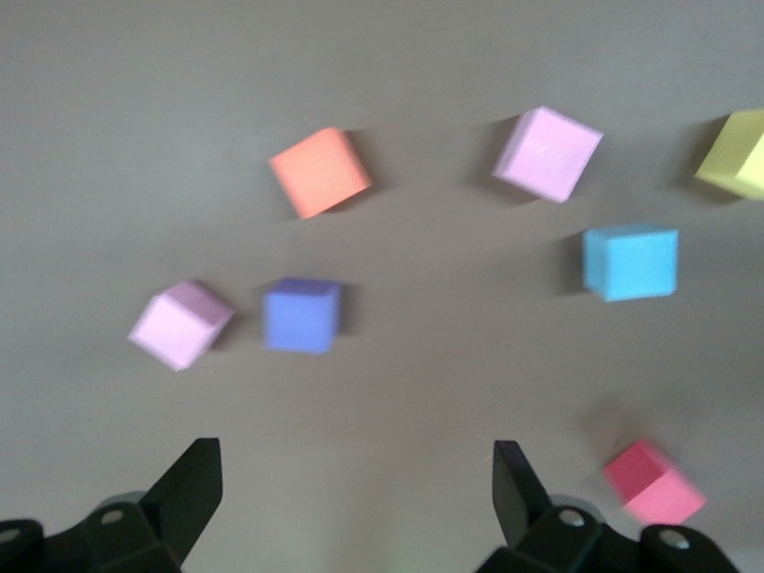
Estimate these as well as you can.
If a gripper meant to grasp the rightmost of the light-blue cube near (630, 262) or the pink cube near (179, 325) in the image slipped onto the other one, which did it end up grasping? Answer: the pink cube
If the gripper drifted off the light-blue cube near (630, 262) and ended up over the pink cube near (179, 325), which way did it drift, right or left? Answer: left
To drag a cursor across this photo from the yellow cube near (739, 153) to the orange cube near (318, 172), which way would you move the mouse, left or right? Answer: left
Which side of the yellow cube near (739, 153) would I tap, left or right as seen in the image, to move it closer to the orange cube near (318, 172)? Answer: right
